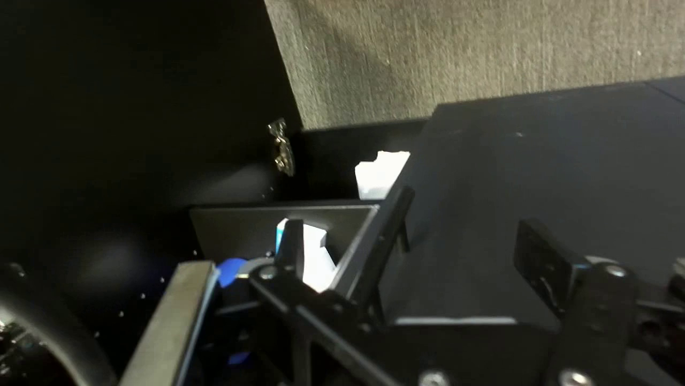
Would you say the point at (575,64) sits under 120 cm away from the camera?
Yes.
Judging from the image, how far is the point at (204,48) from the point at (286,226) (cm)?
58.7 cm.
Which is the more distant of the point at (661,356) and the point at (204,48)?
The point at (204,48).
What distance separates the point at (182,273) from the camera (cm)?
10.9 cm.
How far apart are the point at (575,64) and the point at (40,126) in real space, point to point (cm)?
87.4 cm.
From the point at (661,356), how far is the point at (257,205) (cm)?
47.3 cm.
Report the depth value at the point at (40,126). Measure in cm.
40.4 cm.
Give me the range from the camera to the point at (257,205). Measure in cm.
53.7 cm.
